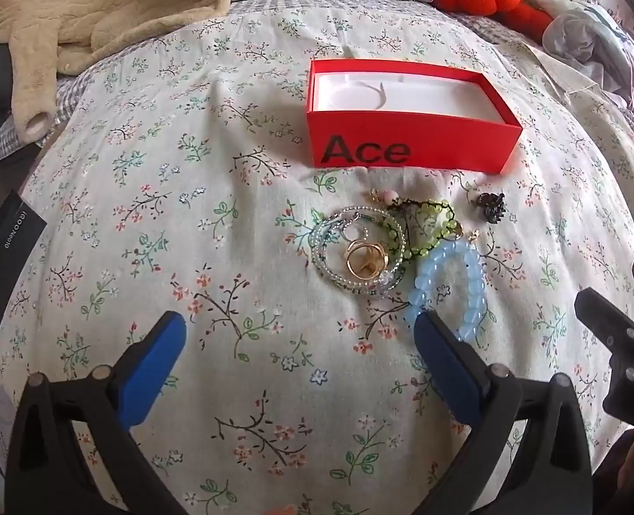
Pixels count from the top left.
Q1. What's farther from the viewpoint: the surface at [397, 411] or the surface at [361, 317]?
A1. the surface at [361, 317]

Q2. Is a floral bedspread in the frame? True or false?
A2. true

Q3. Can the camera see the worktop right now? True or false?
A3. false

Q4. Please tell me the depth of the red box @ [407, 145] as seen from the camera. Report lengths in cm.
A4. 19.0 cm

